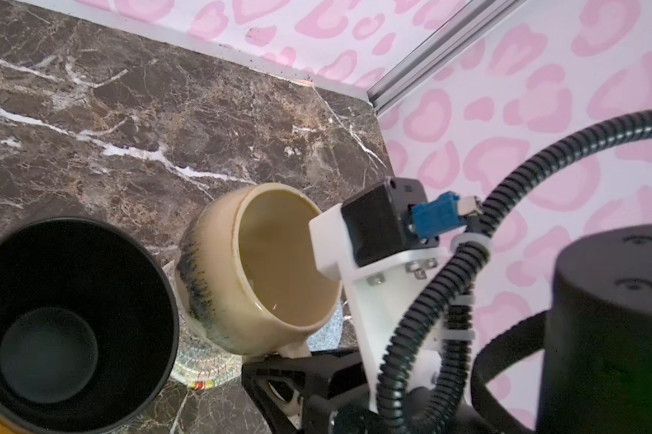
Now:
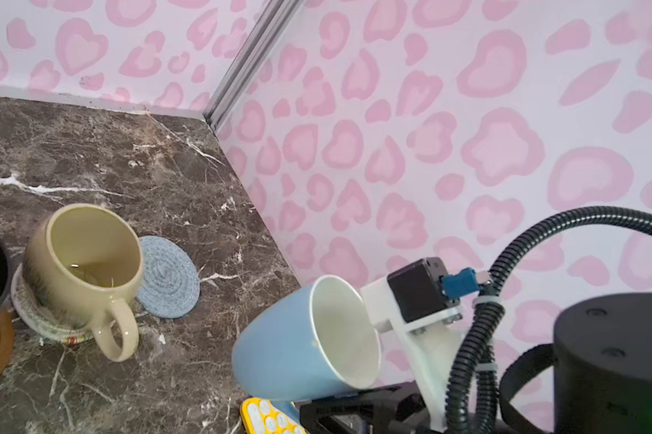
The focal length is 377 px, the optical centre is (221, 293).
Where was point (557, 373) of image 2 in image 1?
moved
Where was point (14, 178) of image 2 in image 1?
[161, 152]
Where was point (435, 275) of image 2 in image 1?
moved
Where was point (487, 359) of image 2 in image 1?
moved
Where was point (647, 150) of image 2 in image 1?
out of view
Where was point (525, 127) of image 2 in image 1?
out of view
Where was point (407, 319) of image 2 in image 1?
moved
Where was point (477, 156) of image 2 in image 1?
out of view
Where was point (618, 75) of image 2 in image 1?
out of view
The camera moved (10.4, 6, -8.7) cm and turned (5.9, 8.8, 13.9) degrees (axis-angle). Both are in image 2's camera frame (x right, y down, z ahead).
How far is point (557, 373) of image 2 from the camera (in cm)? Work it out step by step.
In image 1: it moved, so can't triangulate
Estimated depth ≈ 15.9 cm
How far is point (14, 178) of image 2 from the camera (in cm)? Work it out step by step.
In image 1: (161, 152)
Lens distortion: small, but non-square pixels can throw off triangulation
Estimated depth ≈ 42.5 cm
